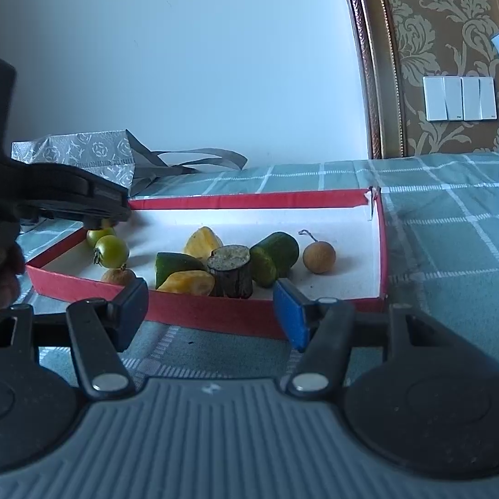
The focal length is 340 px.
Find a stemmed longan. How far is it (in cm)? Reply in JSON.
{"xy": [318, 257], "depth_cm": 25.7}
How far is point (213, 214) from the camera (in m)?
0.401
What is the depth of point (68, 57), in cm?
85.4
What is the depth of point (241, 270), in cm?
24.5
